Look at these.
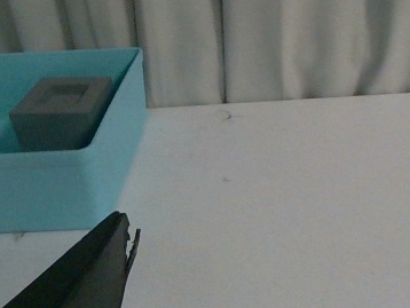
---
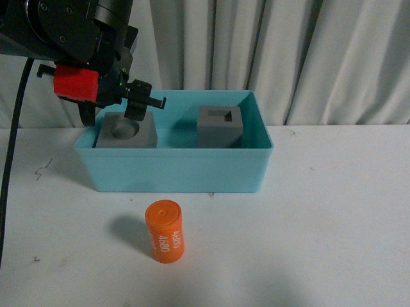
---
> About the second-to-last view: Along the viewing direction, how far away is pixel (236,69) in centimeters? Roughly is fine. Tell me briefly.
It's roughly 62 centimeters from the lens.
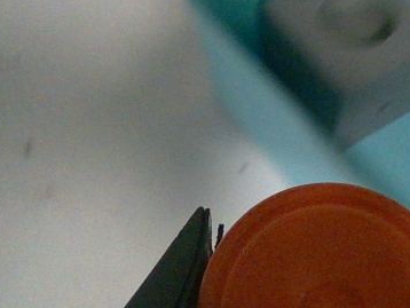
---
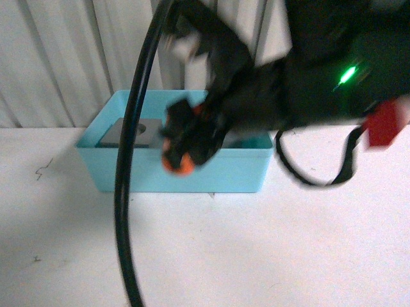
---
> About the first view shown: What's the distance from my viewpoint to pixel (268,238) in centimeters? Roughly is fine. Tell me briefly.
45 centimeters from the camera.
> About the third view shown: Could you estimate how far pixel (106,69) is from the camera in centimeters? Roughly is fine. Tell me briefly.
Maybe 37 centimeters.
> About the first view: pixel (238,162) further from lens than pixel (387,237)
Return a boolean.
True
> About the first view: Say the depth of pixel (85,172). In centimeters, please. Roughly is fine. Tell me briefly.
Around 43 centimeters.
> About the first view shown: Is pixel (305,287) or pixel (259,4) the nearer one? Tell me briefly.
It looks like pixel (305,287) is nearer.
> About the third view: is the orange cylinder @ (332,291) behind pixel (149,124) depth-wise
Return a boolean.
False
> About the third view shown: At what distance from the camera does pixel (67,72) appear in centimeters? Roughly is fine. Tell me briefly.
Roughly 37 centimeters from the viewpoint.
